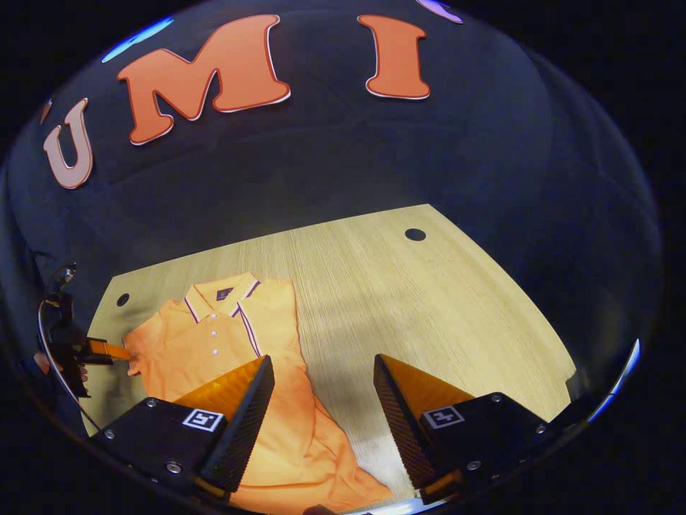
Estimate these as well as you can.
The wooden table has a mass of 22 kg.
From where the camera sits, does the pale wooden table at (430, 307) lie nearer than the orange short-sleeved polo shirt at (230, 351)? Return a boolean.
false
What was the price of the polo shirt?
The price of the polo shirt cannot be determined from the photo.
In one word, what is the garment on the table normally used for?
Wearing
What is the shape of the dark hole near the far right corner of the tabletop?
Round
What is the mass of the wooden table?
The wooden table has a mass of 22 kg.
